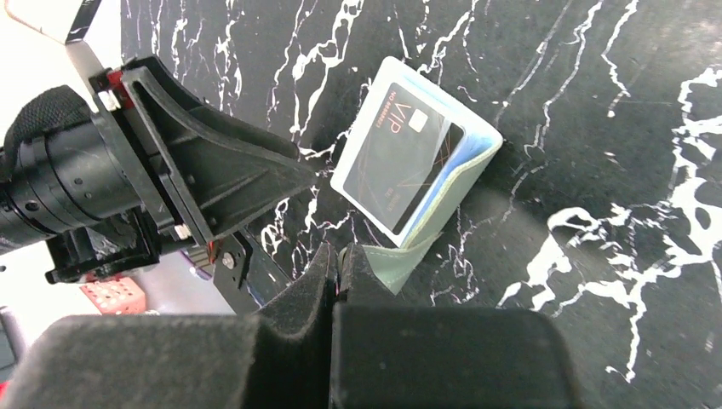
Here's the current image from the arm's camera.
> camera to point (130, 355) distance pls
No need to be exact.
3 cm
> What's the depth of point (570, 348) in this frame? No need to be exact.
20 cm
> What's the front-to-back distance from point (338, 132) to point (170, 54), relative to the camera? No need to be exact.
14 cm
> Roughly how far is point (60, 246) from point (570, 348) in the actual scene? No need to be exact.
41 cm
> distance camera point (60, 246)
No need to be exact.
33 cm
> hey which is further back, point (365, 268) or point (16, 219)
point (16, 219)
